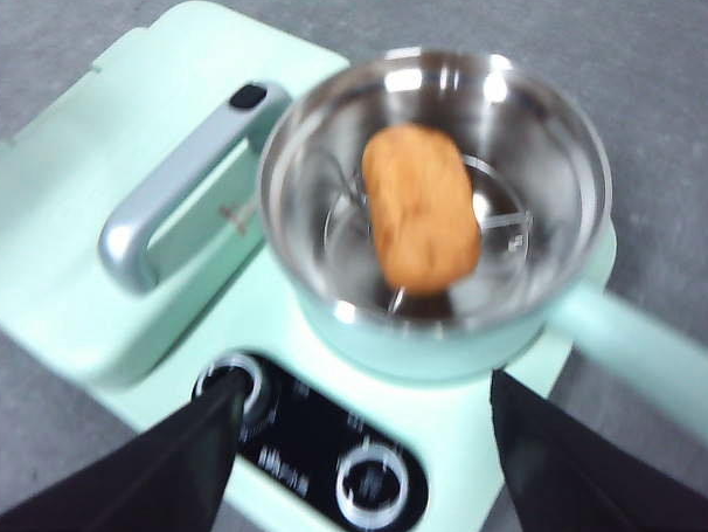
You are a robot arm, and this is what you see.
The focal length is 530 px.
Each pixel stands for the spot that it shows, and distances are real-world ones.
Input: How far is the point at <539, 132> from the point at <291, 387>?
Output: It's about 18.3 cm.
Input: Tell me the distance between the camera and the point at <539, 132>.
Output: I'd say 26.2 cm.
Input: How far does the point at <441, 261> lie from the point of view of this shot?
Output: It's about 22.9 cm away.
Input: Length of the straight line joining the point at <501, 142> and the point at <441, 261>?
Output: Roughly 9.3 cm in a straight line.
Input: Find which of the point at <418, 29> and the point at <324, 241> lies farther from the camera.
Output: The point at <418, 29> is deeper.
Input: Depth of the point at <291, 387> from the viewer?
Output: I'd estimate 28.3 cm.
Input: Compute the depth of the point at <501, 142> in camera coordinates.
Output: About 28.1 cm from the camera.
